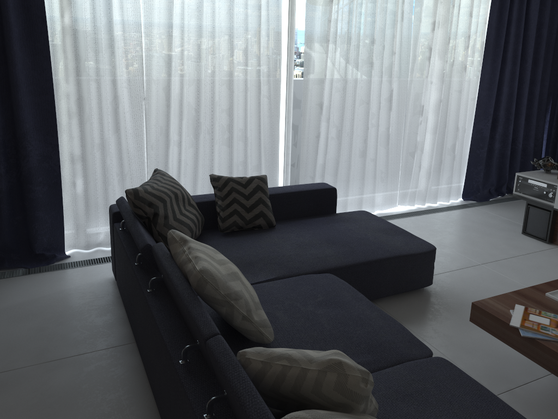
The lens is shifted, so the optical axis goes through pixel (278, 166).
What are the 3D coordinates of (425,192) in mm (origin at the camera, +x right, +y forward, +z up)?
(1476, 4856, -266)

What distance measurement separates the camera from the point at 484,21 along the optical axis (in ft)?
15.5

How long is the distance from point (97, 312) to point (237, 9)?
7.80 ft

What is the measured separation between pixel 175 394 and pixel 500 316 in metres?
1.46

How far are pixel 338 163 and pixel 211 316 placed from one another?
7.87ft

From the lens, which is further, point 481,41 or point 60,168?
point 481,41

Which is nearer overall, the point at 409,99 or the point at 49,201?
the point at 49,201

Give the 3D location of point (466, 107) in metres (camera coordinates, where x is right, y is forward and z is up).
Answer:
(1.90, 4.87, 0.59)

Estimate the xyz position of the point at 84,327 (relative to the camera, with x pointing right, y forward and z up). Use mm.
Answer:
(-1051, 2603, -870)

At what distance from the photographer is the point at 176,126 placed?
369cm

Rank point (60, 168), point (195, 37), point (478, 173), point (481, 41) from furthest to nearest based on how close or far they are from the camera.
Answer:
1. point (478, 173)
2. point (481, 41)
3. point (195, 37)
4. point (60, 168)

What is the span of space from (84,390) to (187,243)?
2.70 ft

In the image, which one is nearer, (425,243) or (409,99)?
(425,243)

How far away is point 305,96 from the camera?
13.2ft

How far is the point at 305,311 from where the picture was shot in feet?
7.24

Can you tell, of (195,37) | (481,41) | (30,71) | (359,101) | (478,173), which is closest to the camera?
(30,71)

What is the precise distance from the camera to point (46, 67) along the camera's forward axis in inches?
124

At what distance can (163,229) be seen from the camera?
261cm

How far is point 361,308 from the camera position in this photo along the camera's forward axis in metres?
2.28

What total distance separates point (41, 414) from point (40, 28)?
7.44 feet

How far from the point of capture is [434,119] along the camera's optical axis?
471cm

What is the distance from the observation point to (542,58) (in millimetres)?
5128

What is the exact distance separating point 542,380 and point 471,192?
3108 mm
